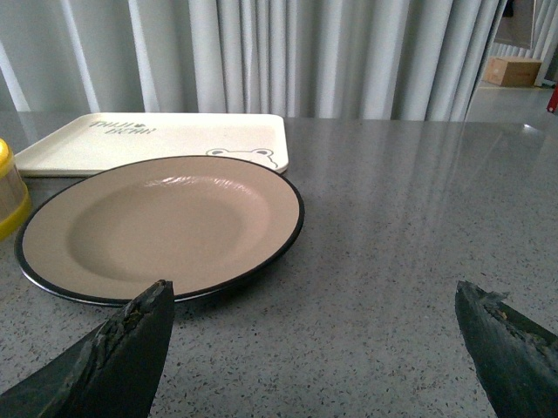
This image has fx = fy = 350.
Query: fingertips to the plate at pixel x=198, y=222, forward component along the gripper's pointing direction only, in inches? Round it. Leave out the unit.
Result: 8
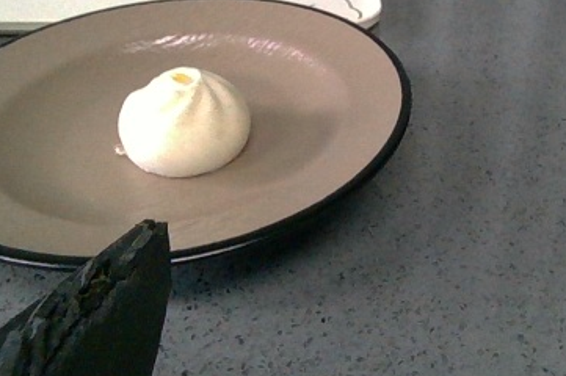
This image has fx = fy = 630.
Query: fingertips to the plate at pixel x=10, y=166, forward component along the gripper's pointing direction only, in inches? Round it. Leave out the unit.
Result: 6
